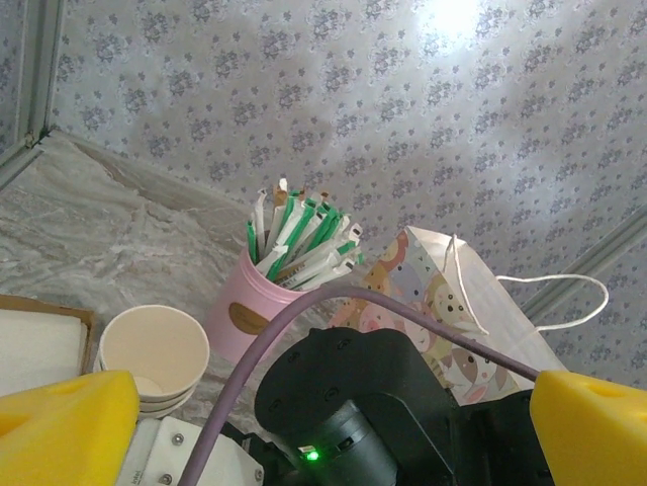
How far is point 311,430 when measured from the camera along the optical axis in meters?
0.145

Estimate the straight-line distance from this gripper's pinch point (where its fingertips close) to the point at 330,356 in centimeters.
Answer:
8.0

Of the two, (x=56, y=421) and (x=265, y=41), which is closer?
(x=56, y=421)

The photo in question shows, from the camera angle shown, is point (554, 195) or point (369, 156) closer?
point (369, 156)

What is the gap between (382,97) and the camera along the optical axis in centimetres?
70.8

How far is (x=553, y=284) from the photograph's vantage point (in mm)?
1040

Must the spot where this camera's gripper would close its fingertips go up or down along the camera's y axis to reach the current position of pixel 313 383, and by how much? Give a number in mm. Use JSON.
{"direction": "down", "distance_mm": 23}

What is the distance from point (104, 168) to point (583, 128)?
0.894 metres

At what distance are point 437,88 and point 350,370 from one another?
26.07 inches

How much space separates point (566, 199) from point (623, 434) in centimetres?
95.4

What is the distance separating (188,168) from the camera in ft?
2.517

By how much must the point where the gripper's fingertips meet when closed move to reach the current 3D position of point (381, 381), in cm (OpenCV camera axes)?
(1.8, 1.6, 5.3)

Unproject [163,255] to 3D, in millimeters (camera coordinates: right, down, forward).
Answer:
(-250, 18, 598)

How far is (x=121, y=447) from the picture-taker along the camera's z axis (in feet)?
0.287

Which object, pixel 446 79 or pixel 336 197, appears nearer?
pixel 446 79

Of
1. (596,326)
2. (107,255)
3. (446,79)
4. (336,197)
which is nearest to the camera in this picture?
(107,255)

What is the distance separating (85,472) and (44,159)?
697 millimetres

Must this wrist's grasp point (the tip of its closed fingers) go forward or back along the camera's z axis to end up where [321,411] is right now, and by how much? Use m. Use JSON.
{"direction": "forward", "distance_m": 0.056}

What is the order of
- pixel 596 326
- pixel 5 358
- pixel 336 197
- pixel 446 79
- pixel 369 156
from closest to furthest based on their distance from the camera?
pixel 5 358, pixel 446 79, pixel 369 156, pixel 336 197, pixel 596 326

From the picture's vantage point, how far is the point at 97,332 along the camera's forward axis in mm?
464

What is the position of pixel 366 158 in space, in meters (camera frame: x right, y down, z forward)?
(0.075, -0.167, 0.782)

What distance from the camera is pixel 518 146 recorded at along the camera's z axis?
78.7cm

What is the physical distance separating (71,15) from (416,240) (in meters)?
0.616

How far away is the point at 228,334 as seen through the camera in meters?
0.498

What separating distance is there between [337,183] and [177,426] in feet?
2.163

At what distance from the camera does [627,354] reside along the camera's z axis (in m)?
0.858

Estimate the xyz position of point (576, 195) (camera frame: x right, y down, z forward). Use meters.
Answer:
(0.552, -0.106, 0.873)
